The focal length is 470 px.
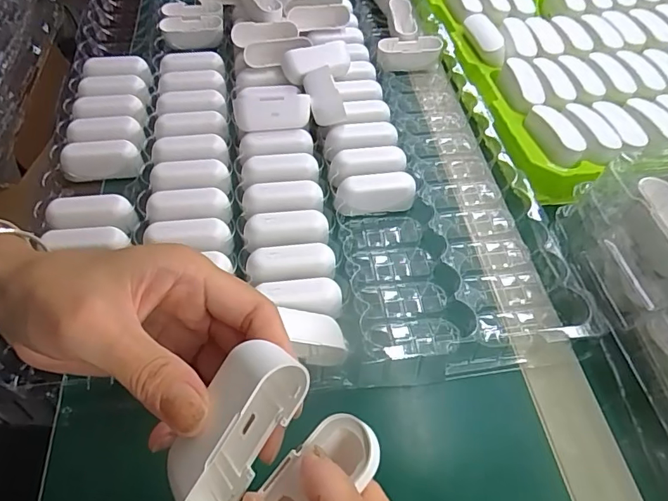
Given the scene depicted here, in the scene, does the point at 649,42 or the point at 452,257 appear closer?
the point at 452,257

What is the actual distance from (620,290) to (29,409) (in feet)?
1.326

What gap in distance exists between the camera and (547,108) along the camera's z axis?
0.438 meters

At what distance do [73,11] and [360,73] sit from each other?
1.270 m

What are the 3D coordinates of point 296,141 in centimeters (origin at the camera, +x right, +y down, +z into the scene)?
(-3.4, -9.3, 40.2)

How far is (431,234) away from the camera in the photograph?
38.1cm

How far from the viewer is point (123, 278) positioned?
0.603 feet

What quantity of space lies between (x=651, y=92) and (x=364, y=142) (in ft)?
0.907

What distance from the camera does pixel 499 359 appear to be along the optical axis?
322 millimetres

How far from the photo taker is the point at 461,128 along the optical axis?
46.2 cm

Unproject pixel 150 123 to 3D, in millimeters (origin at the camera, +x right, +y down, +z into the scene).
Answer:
(-165, -113, 411)

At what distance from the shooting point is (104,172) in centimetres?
38.3

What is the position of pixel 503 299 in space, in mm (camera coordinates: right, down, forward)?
(120, 35, 350)

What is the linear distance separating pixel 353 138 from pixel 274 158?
0.235 feet

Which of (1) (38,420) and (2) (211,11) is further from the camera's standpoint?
(2) (211,11)

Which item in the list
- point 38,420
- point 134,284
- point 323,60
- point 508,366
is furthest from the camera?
point 323,60

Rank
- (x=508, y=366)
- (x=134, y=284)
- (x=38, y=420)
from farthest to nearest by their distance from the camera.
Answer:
(x=508, y=366) → (x=38, y=420) → (x=134, y=284)

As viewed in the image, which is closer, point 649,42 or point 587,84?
point 587,84

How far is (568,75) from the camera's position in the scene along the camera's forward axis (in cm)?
47.0

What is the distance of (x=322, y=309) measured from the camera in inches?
12.31

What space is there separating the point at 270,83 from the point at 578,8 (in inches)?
14.26

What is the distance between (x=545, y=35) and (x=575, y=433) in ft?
1.311

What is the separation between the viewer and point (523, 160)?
41.7 cm
